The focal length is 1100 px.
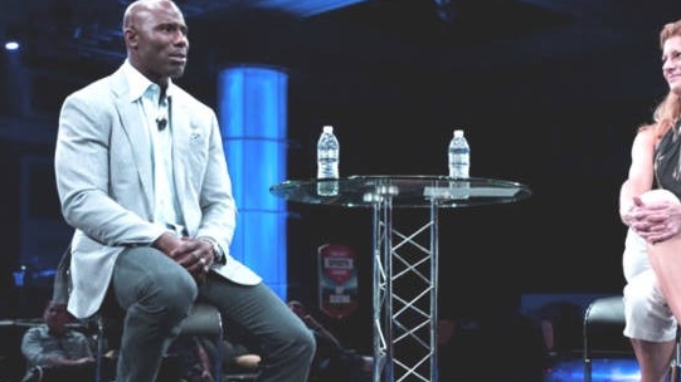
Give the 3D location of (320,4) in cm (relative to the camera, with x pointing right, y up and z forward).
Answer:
(-21, 199, 1185)

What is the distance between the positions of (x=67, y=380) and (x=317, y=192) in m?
5.03

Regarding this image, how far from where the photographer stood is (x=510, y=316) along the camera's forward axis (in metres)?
13.8

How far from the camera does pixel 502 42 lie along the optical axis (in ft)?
47.9

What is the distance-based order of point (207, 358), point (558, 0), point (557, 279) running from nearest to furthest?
point (207, 358) → point (558, 0) → point (557, 279)

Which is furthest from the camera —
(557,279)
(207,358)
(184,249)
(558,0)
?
(557,279)

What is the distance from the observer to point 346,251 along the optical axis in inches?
574

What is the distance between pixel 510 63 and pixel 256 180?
468cm

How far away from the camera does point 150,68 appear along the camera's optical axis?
111 inches

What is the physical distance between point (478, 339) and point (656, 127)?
1082cm

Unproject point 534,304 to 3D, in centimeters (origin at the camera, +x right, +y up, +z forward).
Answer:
(261, -153, 1475)

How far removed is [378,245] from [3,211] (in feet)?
31.9

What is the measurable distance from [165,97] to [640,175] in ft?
4.05

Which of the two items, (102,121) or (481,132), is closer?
(102,121)

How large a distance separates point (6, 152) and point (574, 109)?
7.06 meters

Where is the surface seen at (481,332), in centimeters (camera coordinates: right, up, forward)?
(174, -175, 1352)

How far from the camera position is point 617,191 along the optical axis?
45.6ft

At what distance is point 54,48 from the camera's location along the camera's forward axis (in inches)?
467

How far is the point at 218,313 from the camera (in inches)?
114

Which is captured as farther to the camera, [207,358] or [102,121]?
[207,358]

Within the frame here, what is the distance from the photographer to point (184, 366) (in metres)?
8.02

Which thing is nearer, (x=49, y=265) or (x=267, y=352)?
(x=267, y=352)

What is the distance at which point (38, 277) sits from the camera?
1164 cm
